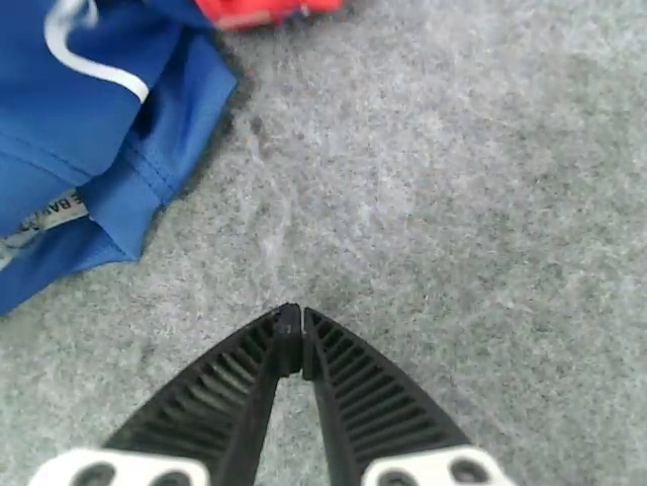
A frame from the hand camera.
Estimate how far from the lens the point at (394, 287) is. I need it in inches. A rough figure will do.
6

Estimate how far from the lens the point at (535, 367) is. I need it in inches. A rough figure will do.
6

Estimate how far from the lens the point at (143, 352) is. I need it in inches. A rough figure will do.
6

